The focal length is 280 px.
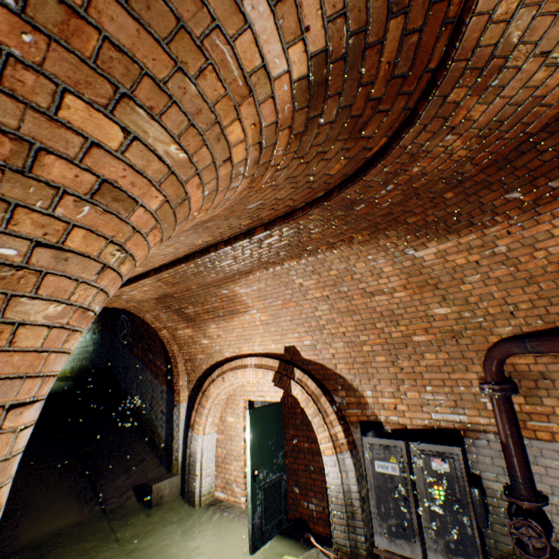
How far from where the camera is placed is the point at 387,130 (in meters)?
1.90

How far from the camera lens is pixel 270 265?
434cm

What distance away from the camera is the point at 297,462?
533cm

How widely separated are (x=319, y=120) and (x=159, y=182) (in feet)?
3.17

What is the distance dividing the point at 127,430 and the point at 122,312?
3912 mm

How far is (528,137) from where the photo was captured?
201 cm

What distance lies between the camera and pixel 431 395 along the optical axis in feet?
13.3

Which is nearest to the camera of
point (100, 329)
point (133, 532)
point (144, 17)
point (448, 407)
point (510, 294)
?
point (144, 17)

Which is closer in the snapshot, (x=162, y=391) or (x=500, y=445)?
(x=500, y=445)

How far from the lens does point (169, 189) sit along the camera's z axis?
1220mm

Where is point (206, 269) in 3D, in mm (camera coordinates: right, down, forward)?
(-1087, -150, 4164)

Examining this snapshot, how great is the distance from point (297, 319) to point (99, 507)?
6.14m

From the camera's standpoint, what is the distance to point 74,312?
43.1 inches

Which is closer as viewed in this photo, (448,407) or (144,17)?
(144,17)

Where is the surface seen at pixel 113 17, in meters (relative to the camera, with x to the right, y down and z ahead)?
(-0.47, -0.74, 0.79)

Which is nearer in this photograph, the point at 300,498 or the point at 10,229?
the point at 10,229

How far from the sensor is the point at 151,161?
1.08 m

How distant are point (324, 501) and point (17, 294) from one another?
5.77 m

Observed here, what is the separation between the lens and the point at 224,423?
6.61 m

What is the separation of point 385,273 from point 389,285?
21 cm

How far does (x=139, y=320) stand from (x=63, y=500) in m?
4.58

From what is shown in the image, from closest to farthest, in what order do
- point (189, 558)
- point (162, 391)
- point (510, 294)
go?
point (510, 294)
point (189, 558)
point (162, 391)

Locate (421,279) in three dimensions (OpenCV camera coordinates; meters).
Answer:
(1.87, -0.01, 3.69)
